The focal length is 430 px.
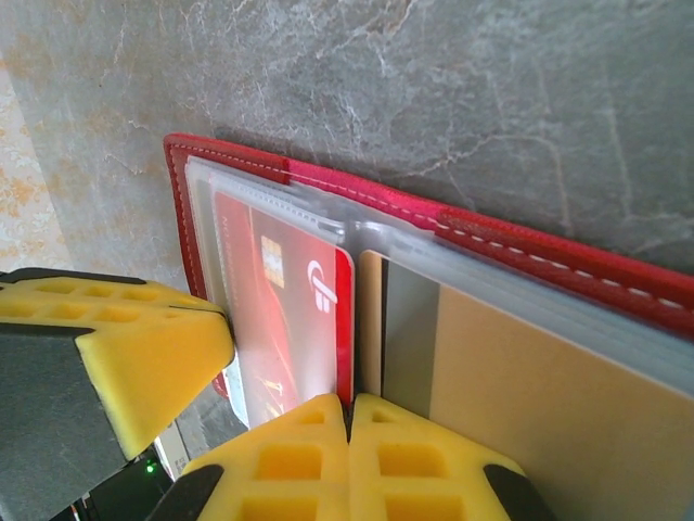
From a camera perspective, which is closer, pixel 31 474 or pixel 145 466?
pixel 31 474

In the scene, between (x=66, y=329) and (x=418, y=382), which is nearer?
(x=418, y=382)

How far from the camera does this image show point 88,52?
7.64 inches

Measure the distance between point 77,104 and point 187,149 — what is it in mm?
165

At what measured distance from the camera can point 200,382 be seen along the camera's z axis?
121 millimetres

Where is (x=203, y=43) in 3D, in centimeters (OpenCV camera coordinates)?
(-4.0, -5.7, 11.3)

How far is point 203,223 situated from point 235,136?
31 millimetres

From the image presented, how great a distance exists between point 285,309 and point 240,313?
1.11 inches

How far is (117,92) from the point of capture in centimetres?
18.1

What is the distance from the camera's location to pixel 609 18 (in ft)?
0.151

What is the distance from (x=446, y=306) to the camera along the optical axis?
0.219ft

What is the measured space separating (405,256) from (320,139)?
0.034m

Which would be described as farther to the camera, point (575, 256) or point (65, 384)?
point (65, 384)

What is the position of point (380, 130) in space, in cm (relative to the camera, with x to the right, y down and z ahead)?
(0.5, -2.3, 7.6)

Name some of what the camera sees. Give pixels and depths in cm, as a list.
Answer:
- tan credit card [542, 403]: 5.9 cm

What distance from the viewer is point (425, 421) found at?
0.252ft

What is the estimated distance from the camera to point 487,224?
0.203 feet

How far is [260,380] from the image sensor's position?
0.125 meters
